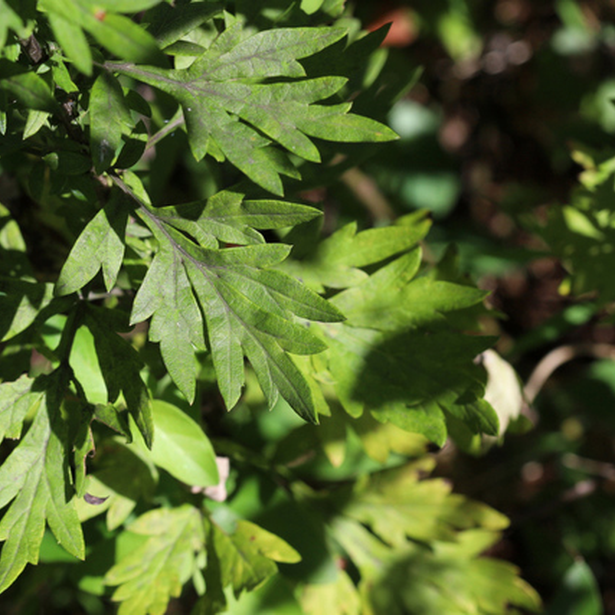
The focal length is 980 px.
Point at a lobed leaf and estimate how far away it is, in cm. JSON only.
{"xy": [229, 313], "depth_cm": 26.8}
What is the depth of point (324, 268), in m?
0.33
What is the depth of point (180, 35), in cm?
25.9
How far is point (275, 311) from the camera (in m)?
0.27
